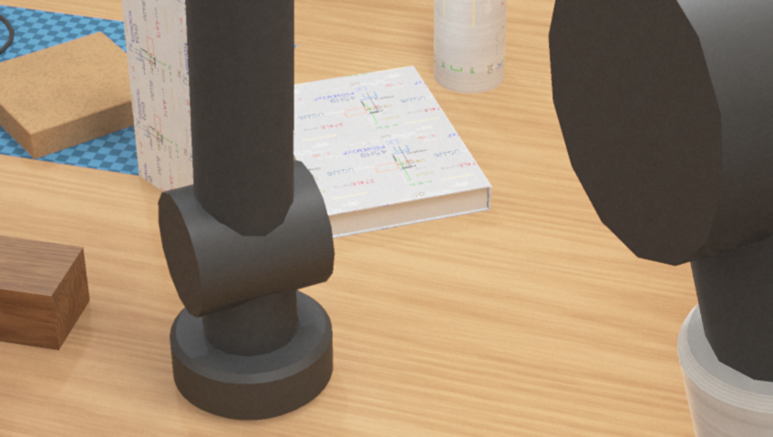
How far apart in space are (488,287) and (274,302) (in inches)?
7.13

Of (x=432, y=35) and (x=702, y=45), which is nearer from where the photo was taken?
(x=702, y=45)

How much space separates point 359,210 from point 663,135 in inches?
31.48

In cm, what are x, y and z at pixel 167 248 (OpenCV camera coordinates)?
(-12.7, 1.8, 102.2)

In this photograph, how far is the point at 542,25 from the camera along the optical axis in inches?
56.22

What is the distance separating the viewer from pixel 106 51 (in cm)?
135.0

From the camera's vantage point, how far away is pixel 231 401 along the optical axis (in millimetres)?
1021

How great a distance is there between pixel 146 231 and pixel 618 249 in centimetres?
31.7

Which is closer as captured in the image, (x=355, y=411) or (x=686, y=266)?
(x=355, y=411)

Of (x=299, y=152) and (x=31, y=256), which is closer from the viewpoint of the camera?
(x=31, y=256)

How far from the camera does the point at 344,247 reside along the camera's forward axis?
117.5cm

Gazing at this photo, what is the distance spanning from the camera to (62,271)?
1083 millimetres

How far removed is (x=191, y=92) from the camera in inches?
36.80

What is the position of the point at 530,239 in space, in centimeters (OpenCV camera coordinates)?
(9.6, 1.4, 118.1)

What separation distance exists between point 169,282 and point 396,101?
0.244 meters

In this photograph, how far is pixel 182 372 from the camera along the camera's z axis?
40.62 inches

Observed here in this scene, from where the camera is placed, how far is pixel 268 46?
0.901m
